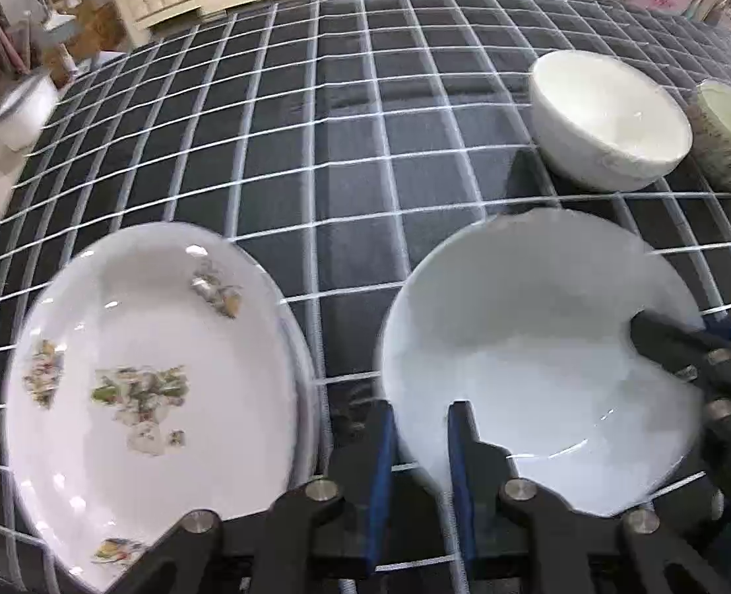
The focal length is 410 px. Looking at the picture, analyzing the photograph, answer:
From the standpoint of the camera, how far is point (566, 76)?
0.720ft

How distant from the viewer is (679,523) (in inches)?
5.35

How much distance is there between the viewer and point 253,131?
27.7 centimetres

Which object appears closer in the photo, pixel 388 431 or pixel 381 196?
pixel 388 431

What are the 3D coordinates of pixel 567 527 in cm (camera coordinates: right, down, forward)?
(3.6, 4.3, 5.9)

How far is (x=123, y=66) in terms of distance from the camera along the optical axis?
0.372 m

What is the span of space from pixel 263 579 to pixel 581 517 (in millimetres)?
62

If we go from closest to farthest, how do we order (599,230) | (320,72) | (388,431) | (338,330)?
(388,431) → (599,230) → (338,330) → (320,72)

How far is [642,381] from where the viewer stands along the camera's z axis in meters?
0.122

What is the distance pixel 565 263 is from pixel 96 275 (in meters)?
0.225

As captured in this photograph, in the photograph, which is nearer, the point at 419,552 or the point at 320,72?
the point at 419,552

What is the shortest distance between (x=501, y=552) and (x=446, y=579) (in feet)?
0.386

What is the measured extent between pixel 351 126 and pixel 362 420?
7.74 inches

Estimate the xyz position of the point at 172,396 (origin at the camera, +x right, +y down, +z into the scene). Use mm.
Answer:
(-93, 46, 173)

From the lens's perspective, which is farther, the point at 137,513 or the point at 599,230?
the point at 137,513

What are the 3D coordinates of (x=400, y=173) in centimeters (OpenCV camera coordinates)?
(2.1, -7.7, 24.4)

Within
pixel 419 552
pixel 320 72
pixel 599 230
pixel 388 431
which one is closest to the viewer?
pixel 388 431

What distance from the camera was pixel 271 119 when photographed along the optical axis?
28.0 centimetres

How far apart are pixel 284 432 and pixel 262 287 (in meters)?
0.059

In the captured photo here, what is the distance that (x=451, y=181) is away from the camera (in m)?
0.239

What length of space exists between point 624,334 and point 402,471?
11.3 cm

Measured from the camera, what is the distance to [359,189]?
0.794 ft

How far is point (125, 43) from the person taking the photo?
1.289m
